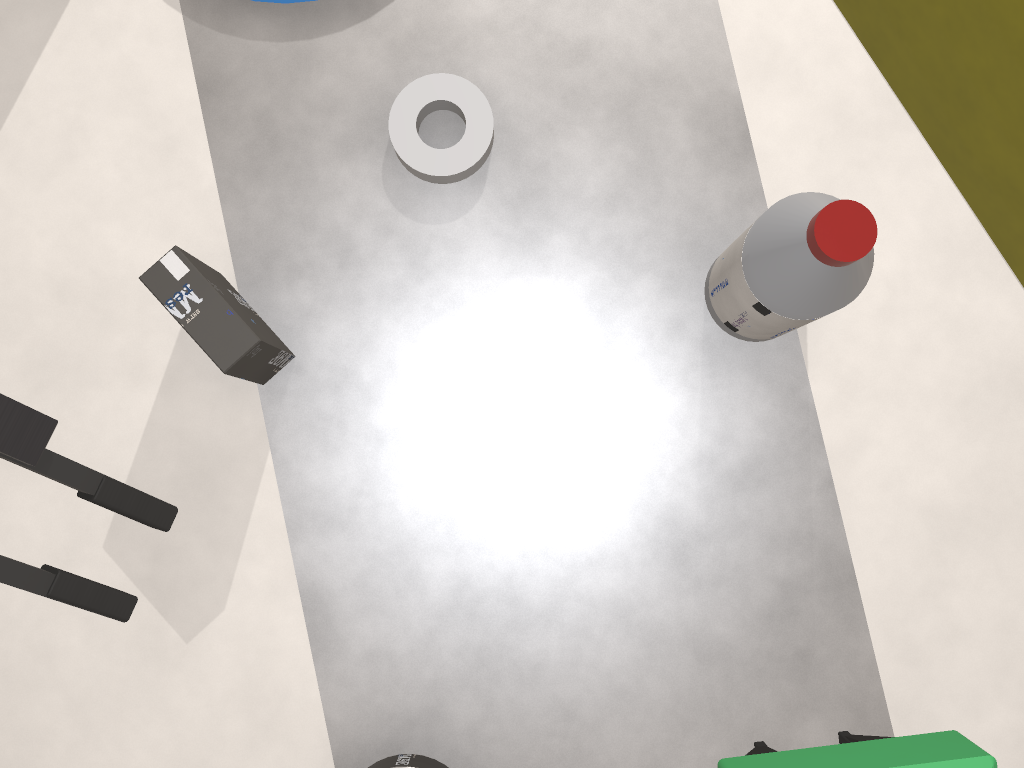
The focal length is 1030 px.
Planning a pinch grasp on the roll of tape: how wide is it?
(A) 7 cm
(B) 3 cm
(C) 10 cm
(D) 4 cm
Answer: (A)
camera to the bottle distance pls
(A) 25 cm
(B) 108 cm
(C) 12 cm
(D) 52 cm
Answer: (D)
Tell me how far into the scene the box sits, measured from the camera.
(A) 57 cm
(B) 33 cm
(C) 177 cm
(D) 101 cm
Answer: (A)
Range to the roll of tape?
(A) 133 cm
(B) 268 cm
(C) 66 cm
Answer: (C)
